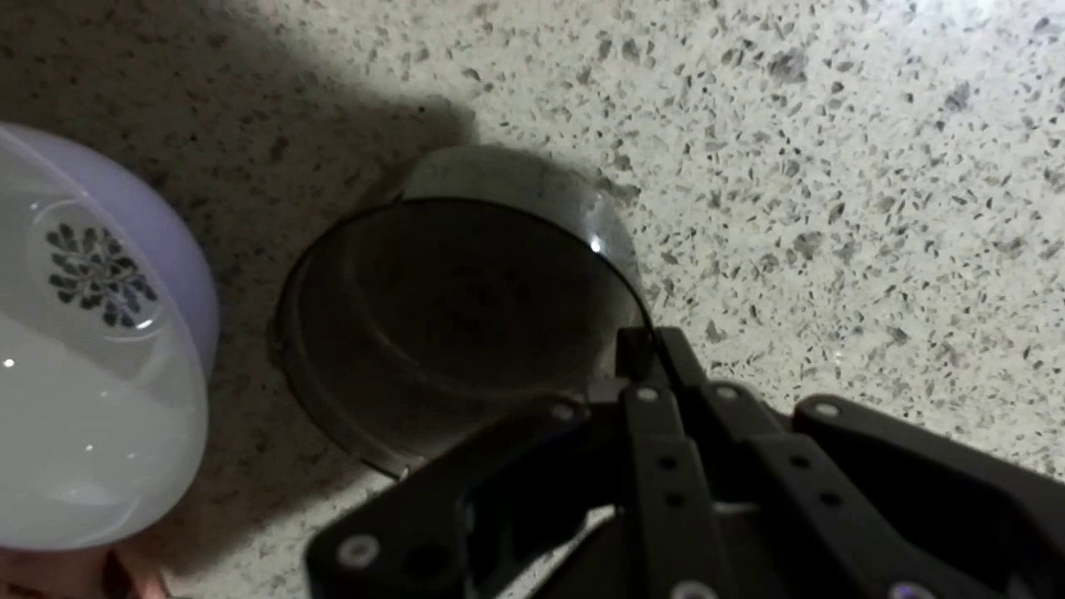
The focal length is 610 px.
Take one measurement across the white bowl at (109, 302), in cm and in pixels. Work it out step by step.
True span: about 12.0 cm
Opposite edges: (108, 160), (108, 542)
Apparent span = 542 - 160 = 382 px
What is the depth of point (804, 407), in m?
0.122
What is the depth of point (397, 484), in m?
0.099
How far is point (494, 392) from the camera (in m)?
0.226
